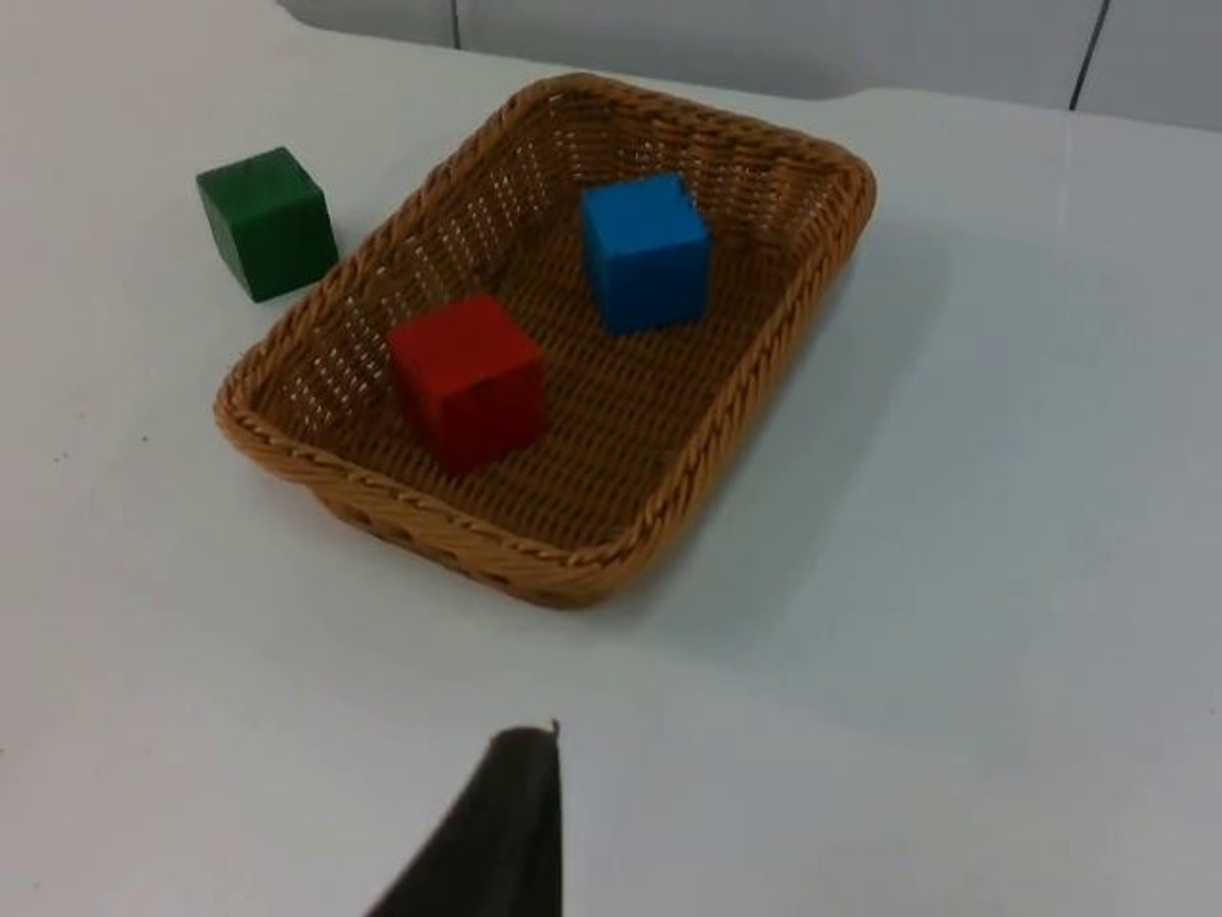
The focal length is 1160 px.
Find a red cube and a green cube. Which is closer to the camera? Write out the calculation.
Red cube: pixel (468, 379), depth ≈ 47.1 cm
Green cube: pixel (270, 218), depth ≈ 56.7 cm
Comparison: 47.1 < 56.7
Answer: red cube
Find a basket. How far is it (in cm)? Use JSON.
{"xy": [461, 541], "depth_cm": 42.2}
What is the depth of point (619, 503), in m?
0.495
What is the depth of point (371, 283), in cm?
52.0
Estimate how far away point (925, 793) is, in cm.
42.0
